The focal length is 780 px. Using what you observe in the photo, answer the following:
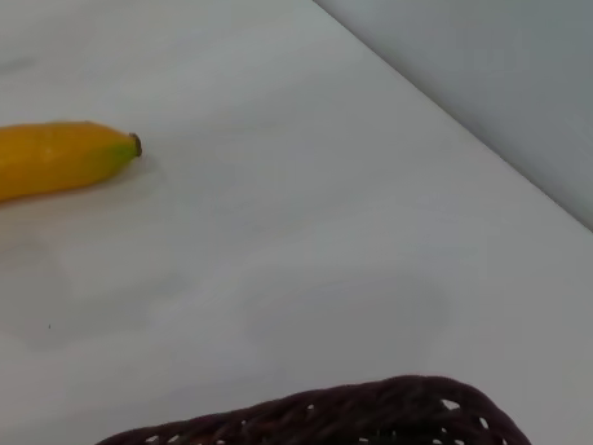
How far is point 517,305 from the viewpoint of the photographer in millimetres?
377

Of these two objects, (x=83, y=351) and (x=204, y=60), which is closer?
(x=83, y=351)

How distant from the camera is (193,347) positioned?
0.362m

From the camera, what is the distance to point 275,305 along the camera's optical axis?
0.377 meters

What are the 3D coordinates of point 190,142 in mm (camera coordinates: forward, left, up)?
(455, 61, 46)

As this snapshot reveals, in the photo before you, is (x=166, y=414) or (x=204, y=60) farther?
(x=204, y=60)

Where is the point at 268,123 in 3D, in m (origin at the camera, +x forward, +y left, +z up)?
(0.467, 0.017, 0.058)

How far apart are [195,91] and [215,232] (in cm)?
11.6

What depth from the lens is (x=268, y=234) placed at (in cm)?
40.8

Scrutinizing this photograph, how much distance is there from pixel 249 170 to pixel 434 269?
0.120 meters

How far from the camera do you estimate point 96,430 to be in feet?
1.093

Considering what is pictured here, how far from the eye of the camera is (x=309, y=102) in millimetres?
479

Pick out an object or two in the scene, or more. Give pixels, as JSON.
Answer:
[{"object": "basket", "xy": [290, 427]}]

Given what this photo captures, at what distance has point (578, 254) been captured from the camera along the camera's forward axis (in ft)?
1.305

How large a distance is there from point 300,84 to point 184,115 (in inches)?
2.97

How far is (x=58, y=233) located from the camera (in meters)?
0.409

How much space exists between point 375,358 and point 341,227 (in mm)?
83
